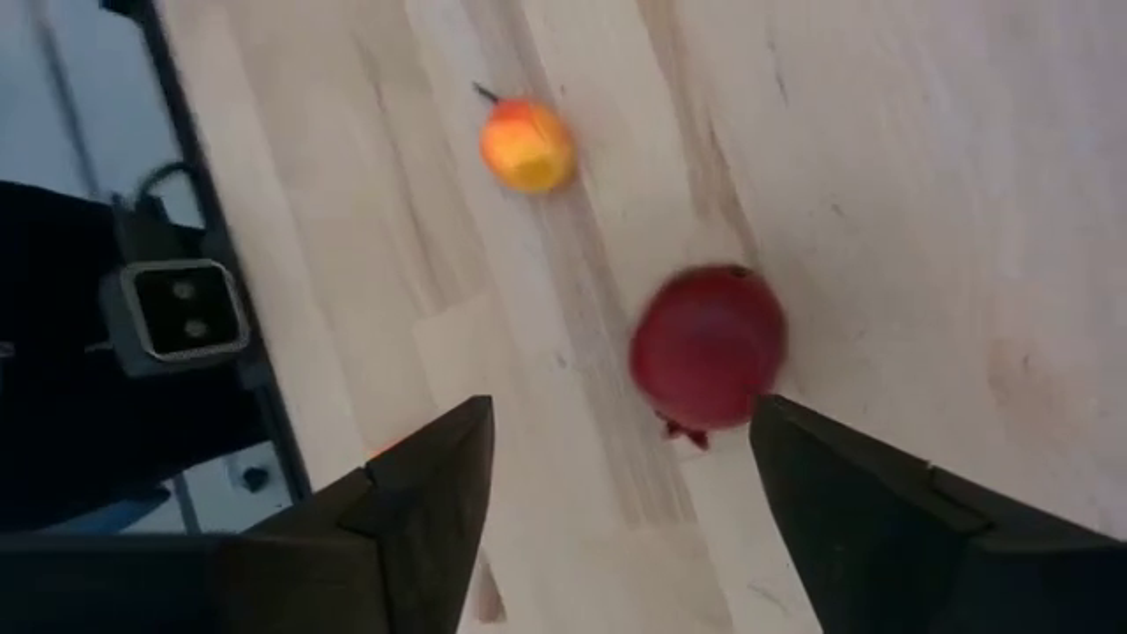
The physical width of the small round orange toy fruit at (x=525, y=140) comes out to 2.8 centimeters.
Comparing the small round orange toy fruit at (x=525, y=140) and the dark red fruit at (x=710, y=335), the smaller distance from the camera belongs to the dark red fruit.
